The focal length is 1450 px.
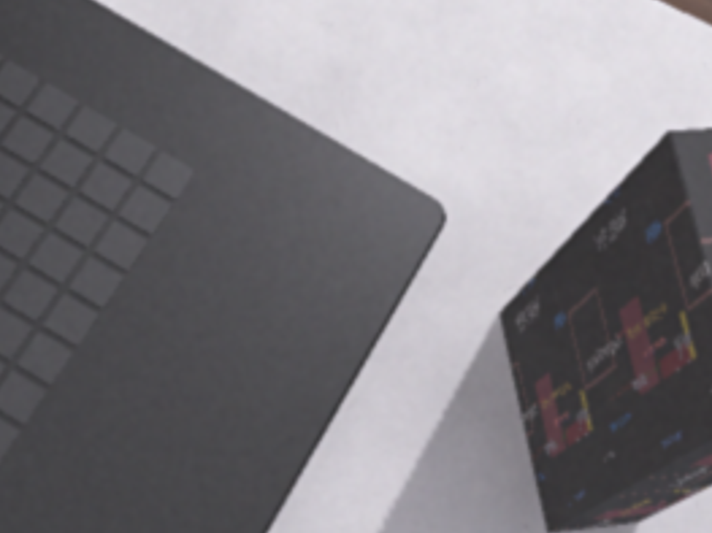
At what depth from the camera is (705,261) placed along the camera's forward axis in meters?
0.46

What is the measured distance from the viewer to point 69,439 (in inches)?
21.69

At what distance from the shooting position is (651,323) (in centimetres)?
49.2

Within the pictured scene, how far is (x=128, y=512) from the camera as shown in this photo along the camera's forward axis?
54.6 centimetres

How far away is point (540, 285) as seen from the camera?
0.58m
